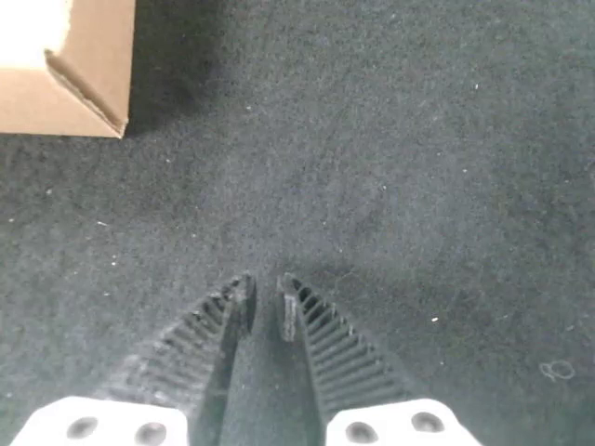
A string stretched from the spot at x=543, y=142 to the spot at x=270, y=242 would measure 0.103 meters.
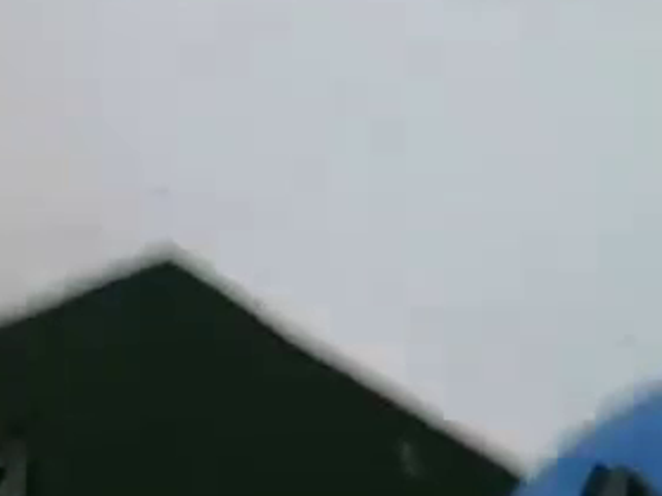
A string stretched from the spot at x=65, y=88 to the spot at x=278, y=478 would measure 0.256 meters.
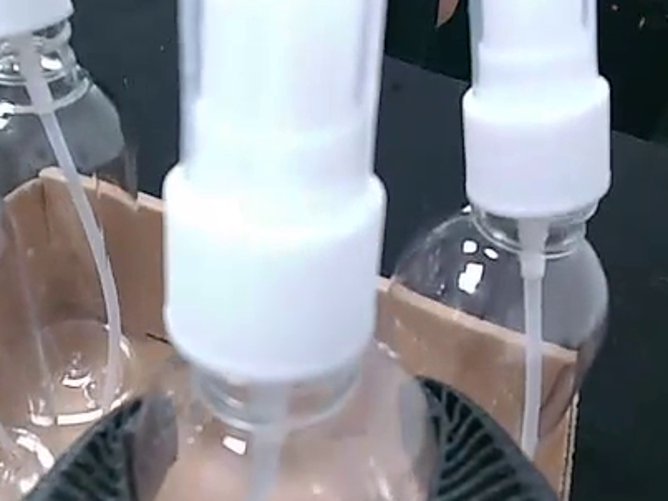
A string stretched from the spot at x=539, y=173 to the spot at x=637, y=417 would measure 0.138 meters.
